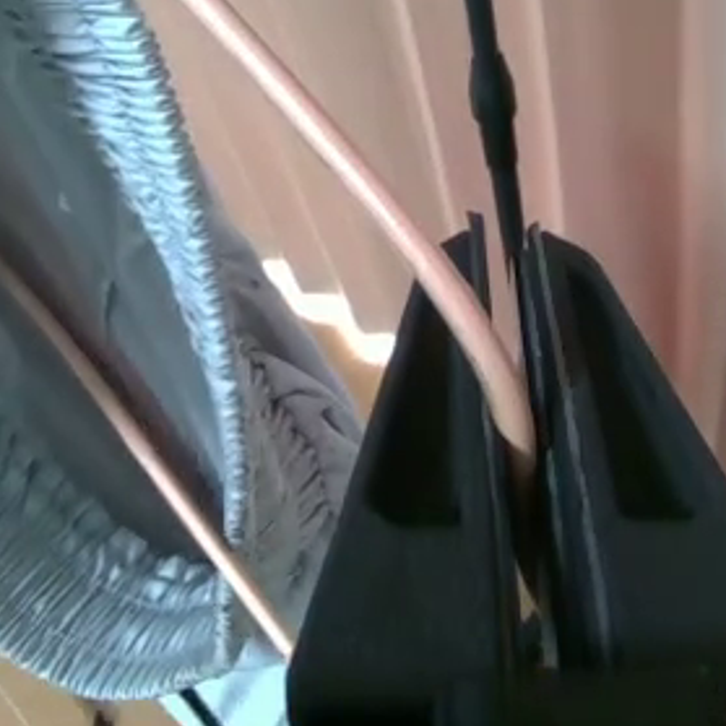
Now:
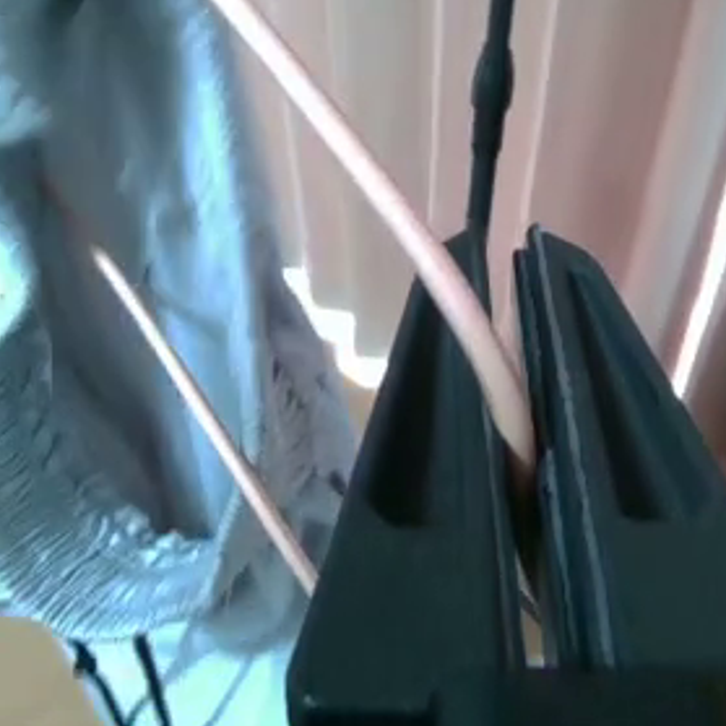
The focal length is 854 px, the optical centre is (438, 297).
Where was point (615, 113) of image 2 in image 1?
[619, 71]
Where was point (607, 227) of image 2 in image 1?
[641, 189]
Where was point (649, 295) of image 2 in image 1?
[704, 249]
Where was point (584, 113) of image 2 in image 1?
[586, 78]
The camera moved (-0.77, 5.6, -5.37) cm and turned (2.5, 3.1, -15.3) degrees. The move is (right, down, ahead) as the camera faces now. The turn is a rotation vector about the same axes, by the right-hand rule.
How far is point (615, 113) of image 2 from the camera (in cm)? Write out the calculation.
In image 1: (619, 71)
Lens distortion: small
Without the rotation = (619, 71) rotated by (-2.5, -3.1, 15.3) degrees = (617, 161)
Disparity in y = 161 − 113 = 48 px
Pixels from centre = 161 − 297 = -136 px
Depth = (focal length × move down − pixels from centre × move ahead) ÷ disparity = (854 × 5.6 − (-136) × (-5.37)) ÷ 48 = (4782.4 − 730.32) ÷ 48 = 4052.08 ÷ 48 = 84.4 cm
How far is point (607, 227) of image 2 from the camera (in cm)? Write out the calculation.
In image 1: (641, 189)
Lens distortion: small
Without the rotation = (641, 189) rotated by (-2.5, -3.1, 15.3) degrees = (609, 278)
Disparity in y = 278 − 227 = 51 px
Pixels from centre = 278 − 297 = -19 px
Depth = (focal length × move down − pixels from centre × move ahead) ÷ disparity = (854 × 5.6 − (-19) × (-5.37)) ÷ 51 = (4782.4 − 102.03) ÷ 51 = 4680.37 ÷ 51 = 91.8 cm
